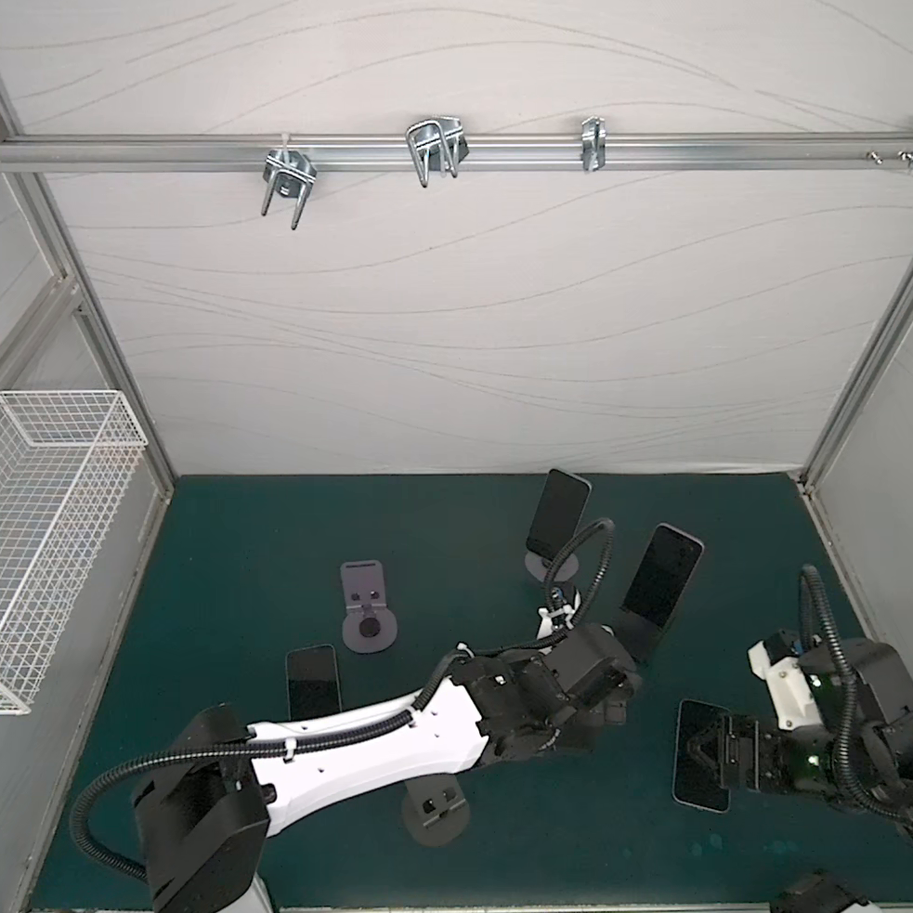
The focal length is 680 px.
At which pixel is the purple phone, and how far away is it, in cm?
(658, 591), 98.0 cm
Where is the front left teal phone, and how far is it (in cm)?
(697, 754), 66.5 cm
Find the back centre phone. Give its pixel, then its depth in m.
(562, 502), 1.013 m
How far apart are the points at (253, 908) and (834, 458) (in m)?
1.15
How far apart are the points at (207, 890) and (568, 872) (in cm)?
52.0
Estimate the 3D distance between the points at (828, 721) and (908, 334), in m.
0.78
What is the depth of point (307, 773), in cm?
45.5
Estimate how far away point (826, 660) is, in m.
0.51
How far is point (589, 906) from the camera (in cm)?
79.6
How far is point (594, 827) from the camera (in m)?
0.85
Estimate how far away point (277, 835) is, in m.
0.47
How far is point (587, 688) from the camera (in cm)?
59.3
